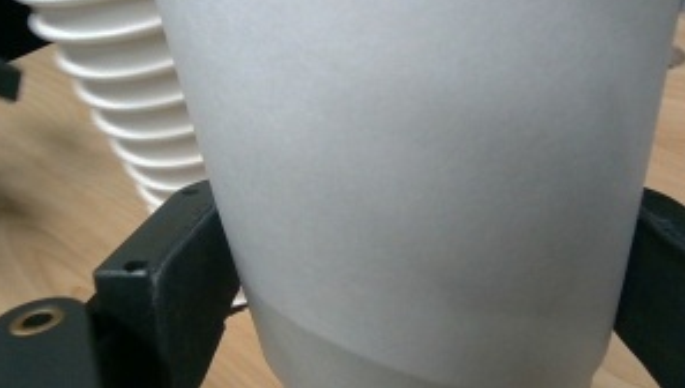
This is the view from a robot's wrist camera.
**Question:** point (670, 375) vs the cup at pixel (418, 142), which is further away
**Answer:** point (670, 375)

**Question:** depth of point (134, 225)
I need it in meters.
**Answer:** 0.310 m

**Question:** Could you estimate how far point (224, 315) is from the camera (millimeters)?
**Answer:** 88 mm

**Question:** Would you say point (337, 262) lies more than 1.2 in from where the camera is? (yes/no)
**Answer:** yes

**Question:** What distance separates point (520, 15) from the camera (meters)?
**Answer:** 0.046 m

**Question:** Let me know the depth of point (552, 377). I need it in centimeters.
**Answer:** 7.4 cm

